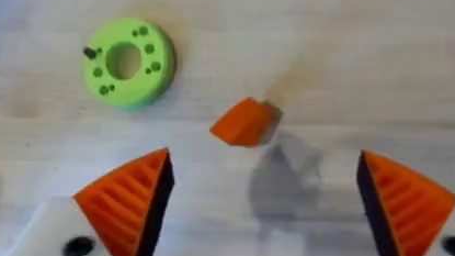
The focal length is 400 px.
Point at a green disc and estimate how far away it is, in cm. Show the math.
Location: (125, 33)
Edges: (83, 63), (174, 63)
Size in the image = 174 - 83 = 91 px
True size ≈ 9.0 cm
Distance from the camera = focal length × true size / size in the image = 400 × 9.0 / 91 = 39.6 cm
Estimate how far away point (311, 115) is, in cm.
37.1
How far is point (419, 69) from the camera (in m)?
0.356
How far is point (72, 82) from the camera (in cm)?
41.6
